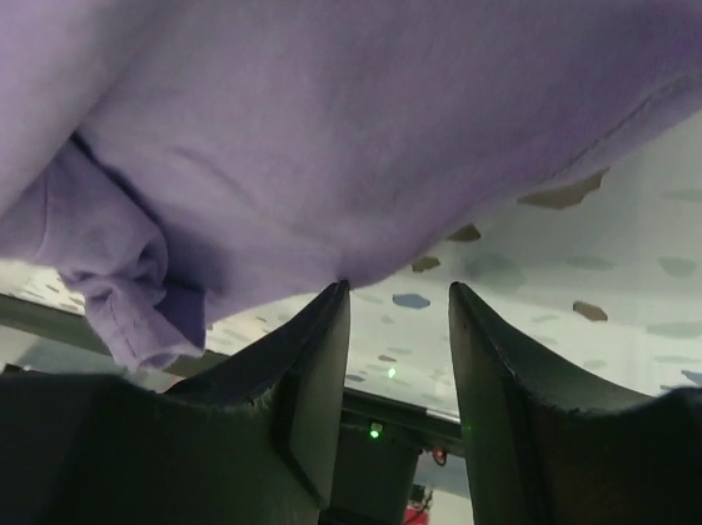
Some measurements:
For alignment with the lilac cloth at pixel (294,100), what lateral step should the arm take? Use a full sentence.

I need to move sideways to line up with the lilac cloth at pixel (294,100), and the move is 2.1 centimetres to the left.

